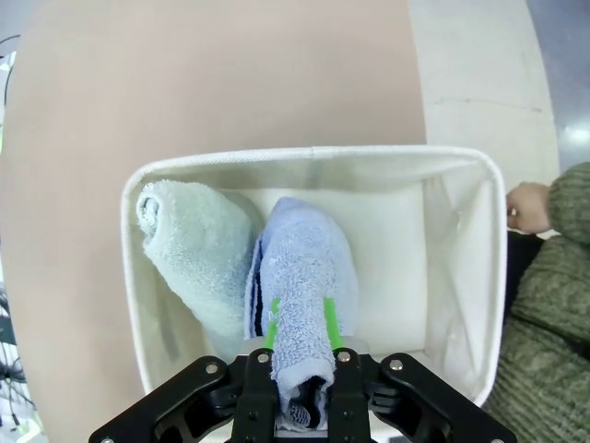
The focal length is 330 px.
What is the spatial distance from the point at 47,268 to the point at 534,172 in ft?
5.482

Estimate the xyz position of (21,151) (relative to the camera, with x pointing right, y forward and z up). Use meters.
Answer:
(-0.393, 0.356, 0.111)

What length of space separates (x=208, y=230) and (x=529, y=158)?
60.12 inches

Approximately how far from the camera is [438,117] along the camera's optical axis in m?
1.205

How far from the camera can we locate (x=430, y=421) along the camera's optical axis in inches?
3.11

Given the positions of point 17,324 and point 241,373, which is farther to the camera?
point 17,324

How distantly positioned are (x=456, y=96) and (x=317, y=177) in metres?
1.223

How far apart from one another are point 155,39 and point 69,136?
166 millimetres

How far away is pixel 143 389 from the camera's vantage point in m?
0.370

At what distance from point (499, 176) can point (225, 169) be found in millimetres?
203

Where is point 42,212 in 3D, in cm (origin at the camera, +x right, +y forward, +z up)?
(-34.0, 36.0, 2.2)

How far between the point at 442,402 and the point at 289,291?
0.258ft

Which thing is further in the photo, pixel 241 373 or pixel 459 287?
pixel 459 287

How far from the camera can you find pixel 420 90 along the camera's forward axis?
344 mm

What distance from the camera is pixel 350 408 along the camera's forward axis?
0.261 ft

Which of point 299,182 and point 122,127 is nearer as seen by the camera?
point 299,182

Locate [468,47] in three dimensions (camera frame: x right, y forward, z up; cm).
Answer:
(76.1, 117.7, 79.6)

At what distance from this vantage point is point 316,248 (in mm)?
174

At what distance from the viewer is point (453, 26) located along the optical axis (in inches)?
46.14

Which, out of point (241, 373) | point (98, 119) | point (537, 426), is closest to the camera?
point (241, 373)

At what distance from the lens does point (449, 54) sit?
3.879 ft

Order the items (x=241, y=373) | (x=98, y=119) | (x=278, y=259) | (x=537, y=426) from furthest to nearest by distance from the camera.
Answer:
(x=98, y=119), (x=537, y=426), (x=278, y=259), (x=241, y=373)

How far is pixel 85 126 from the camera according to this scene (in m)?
0.353
